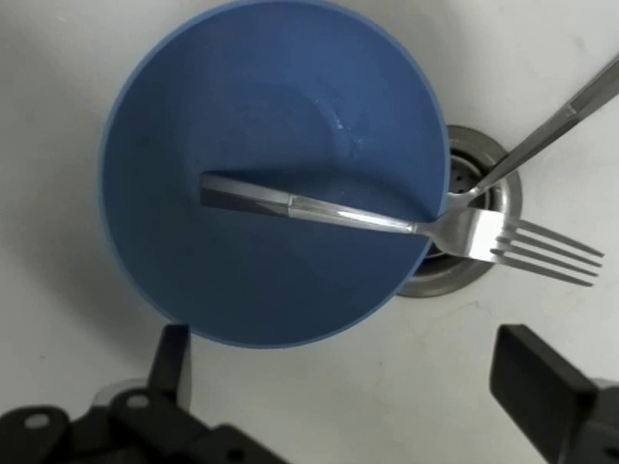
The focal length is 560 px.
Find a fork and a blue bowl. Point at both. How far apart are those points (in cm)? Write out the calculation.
Fork: pixel (371, 221), depth ≈ 30.2 cm
Blue bowl: pixel (265, 126), depth ≈ 32.0 cm
Offset in the image plane ≈ 7.9 cm
Depth offset = 32.0 − 30.2 = 1.8 cm
Straight-line distance = √(offset in the image plane² + depth offset²) = √(7.9² + 1.8²) = 8.1 cm
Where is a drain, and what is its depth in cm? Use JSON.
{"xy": [433, 287], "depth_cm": 37.2}
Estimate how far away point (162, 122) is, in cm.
30.2
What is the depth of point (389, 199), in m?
0.309
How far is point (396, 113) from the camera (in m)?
0.280
